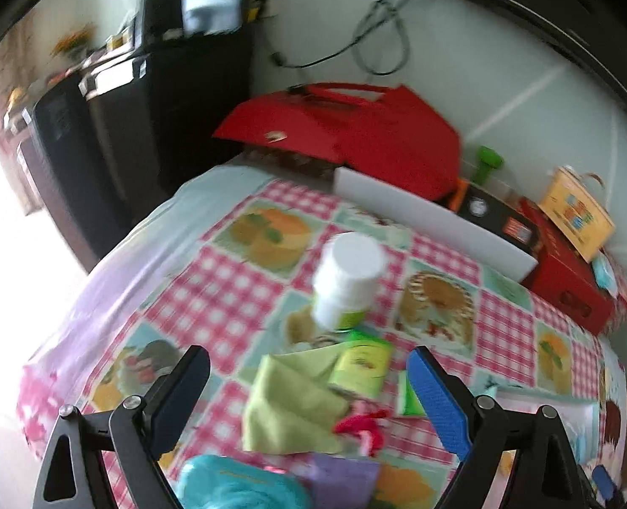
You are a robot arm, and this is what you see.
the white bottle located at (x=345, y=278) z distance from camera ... 195 mm
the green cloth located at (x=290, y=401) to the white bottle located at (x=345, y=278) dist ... 117 mm
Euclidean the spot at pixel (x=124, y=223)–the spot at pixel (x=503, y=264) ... 851 mm
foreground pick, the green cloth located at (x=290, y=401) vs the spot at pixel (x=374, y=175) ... the green cloth located at (x=290, y=401)
